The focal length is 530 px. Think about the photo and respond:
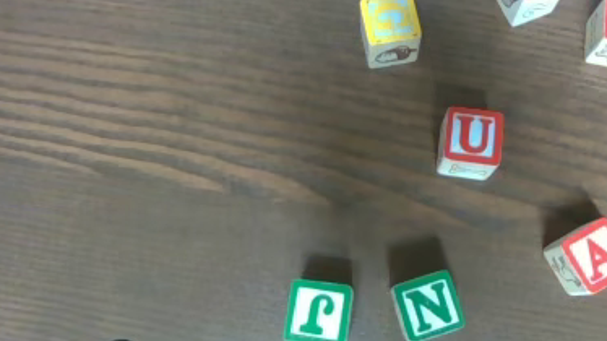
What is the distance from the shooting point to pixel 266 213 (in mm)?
303

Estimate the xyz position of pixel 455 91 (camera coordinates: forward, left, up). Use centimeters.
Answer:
(30.9, -9.1, 4.7)

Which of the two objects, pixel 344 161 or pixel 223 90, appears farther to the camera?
pixel 223 90

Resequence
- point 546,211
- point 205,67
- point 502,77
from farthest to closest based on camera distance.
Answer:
point 205,67, point 502,77, point 546,211

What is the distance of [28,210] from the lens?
0.321m

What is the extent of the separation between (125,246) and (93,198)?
0.112 ft

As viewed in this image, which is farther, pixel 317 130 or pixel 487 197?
pixel 317 130

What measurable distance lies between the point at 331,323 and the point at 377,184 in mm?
86

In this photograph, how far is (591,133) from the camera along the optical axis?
0.955 feet

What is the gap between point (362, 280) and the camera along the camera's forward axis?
0.940ft

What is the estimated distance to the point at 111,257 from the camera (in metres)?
0.307

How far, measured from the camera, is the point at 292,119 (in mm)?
316

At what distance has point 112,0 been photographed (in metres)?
0.352

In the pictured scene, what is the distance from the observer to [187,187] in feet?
1.026

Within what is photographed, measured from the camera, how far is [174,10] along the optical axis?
345 mm

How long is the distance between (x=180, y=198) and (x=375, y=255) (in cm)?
11.5

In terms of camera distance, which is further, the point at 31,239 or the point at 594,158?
the point at 31,239

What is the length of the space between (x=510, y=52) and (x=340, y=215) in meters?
0.145

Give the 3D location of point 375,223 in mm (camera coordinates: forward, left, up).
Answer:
(294, -41, -30)

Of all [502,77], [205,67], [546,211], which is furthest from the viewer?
[205,67]

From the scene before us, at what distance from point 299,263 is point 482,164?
0.371ft

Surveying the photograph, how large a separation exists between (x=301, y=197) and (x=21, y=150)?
0.165m

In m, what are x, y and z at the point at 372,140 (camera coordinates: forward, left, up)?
(0.307, -0.041, 0.017)
